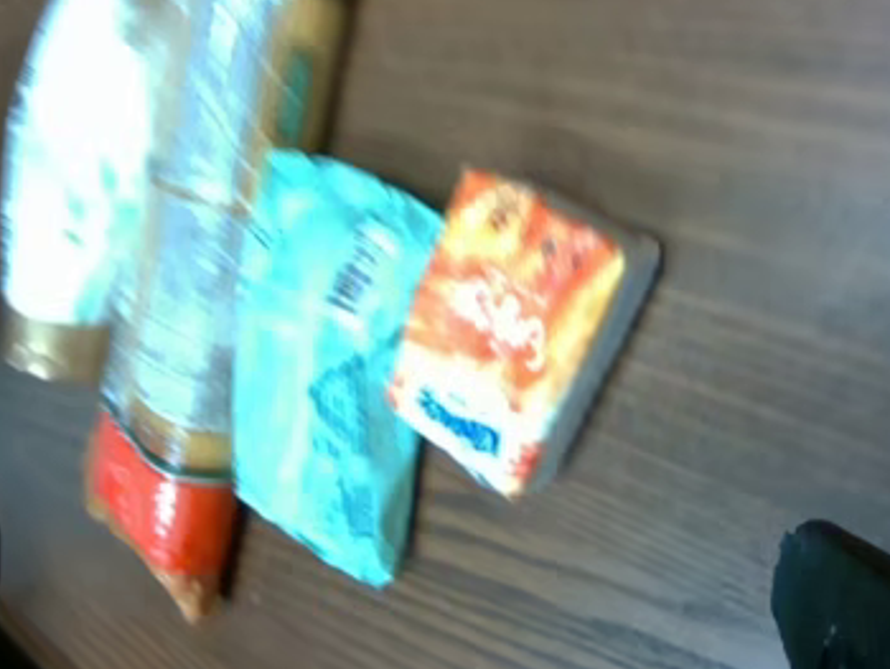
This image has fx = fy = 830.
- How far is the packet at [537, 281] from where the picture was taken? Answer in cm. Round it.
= 21
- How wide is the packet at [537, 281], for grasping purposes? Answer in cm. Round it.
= 5
